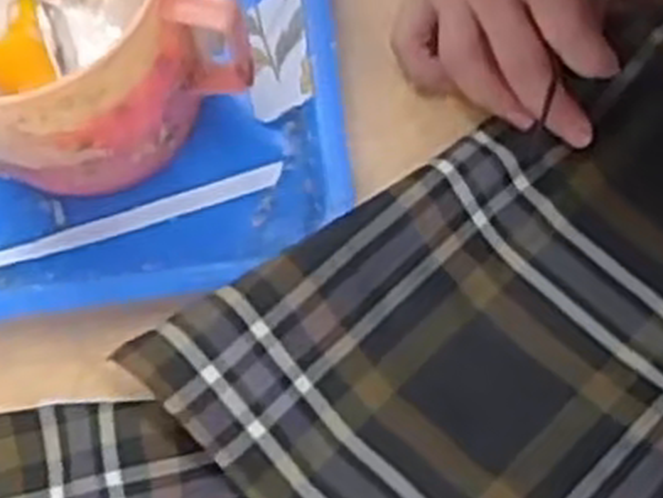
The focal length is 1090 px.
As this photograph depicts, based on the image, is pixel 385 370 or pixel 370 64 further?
pixel 370 64

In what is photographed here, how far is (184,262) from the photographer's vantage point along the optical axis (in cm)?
49.1

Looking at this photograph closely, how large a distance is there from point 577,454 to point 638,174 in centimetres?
13.2

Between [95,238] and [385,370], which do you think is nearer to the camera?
[385,370]

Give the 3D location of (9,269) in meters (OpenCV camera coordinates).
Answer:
(-0.147, 0.009, 0.498)

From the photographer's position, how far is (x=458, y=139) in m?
0.493

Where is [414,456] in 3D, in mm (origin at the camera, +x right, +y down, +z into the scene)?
(33, 84, 436)

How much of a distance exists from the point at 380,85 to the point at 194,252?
0.387ft

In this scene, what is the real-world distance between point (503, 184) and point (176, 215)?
150 mm

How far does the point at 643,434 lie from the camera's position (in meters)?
0.437

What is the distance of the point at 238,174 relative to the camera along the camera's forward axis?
506mm

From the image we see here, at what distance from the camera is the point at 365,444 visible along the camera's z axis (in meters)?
0.439

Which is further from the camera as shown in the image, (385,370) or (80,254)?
(80,254)

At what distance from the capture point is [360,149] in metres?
0.501

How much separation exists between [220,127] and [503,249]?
144 millimetres

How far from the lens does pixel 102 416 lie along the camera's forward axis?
47.2 cm

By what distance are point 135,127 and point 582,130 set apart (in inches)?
7.79

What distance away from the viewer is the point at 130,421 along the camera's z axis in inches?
18.33

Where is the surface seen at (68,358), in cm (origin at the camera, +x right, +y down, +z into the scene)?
(-11.8, 4.9, 48.8)

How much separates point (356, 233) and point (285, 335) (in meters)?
0.053

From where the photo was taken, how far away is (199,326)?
433mm
